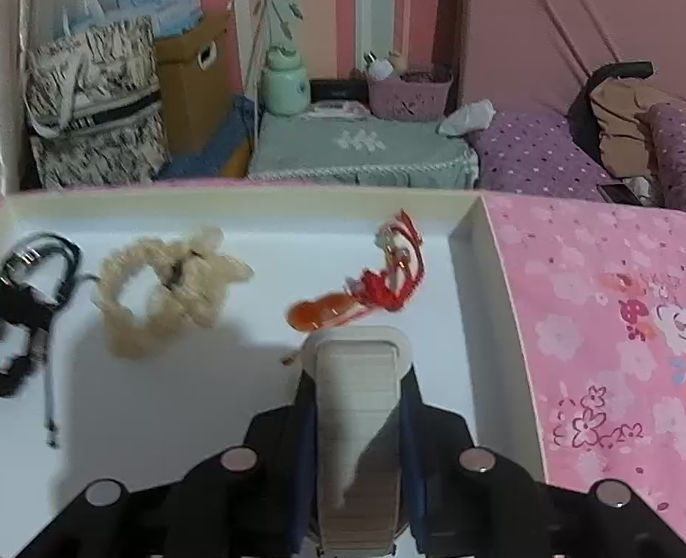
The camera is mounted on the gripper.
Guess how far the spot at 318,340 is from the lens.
~10.9 cm
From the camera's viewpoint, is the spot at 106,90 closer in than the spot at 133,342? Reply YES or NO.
NO
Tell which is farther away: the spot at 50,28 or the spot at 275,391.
the spot at 50,28
